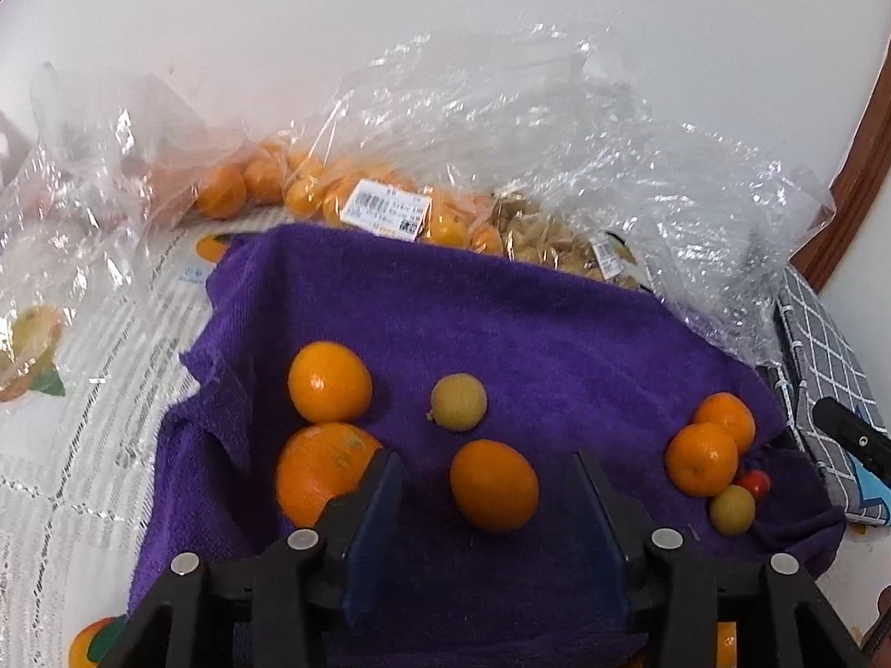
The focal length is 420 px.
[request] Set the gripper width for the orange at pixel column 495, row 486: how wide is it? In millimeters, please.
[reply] 32 mm or so.
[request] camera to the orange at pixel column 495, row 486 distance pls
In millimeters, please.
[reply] That's 141 mm.
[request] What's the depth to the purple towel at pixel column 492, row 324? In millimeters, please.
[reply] 249 mm.
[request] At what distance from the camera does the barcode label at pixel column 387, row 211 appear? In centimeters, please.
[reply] Maybe 27.3 cm.
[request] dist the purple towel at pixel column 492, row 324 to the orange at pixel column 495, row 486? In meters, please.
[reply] 0.125 m or so.
